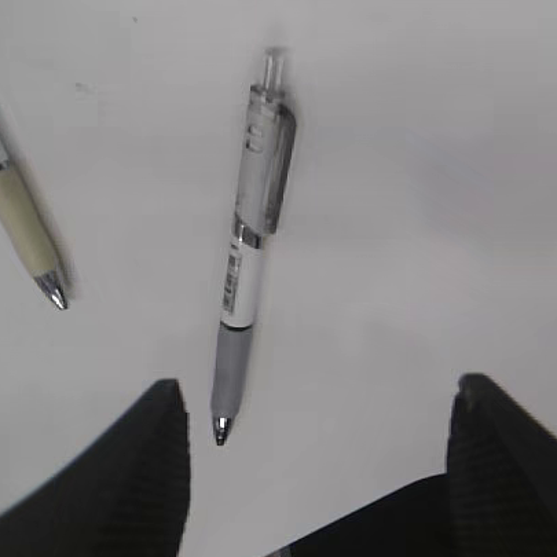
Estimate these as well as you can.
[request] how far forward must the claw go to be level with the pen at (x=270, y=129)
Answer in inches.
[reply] 4.2in
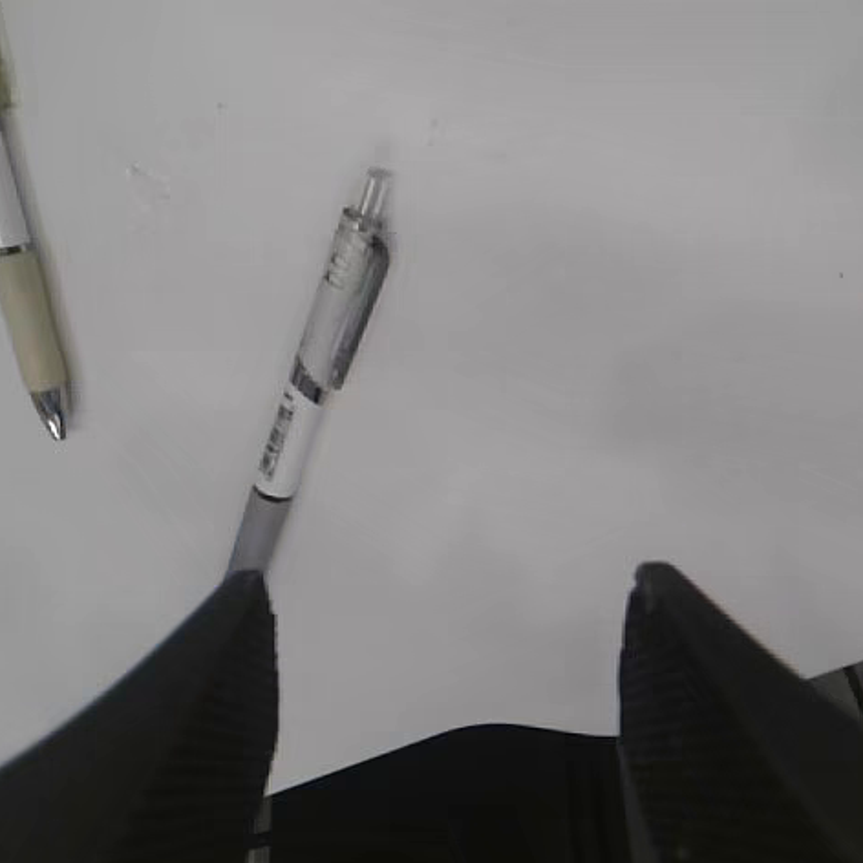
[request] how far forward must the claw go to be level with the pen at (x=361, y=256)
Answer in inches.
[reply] 5.1in
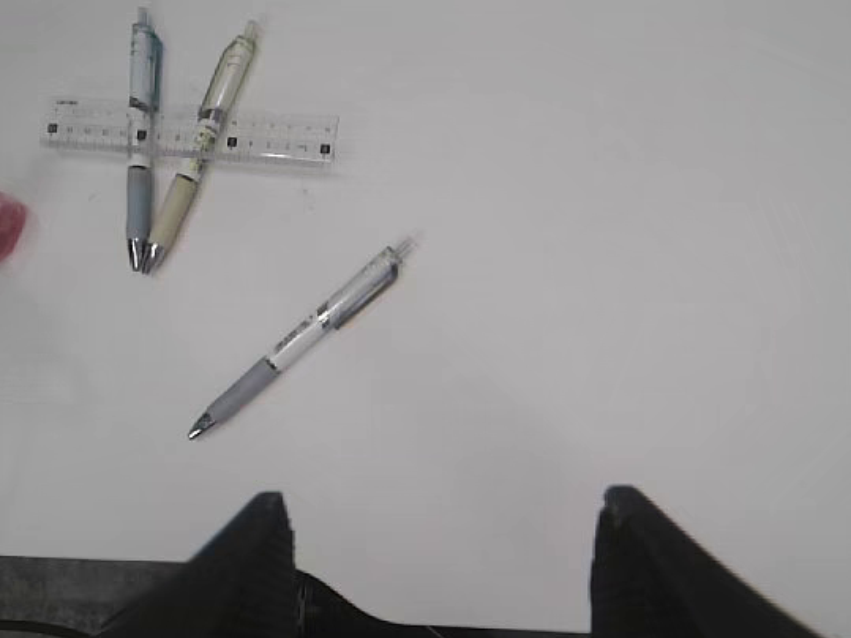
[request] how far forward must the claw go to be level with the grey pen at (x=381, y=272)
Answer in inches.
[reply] 10.7in
